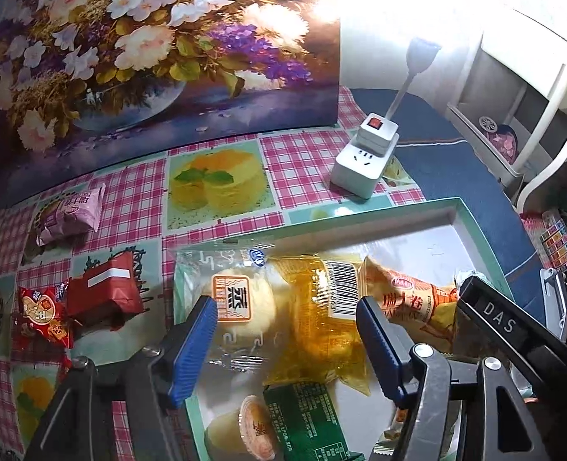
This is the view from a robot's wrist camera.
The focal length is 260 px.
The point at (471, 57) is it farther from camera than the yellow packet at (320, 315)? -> yes
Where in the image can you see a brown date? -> I don't see a brown date.
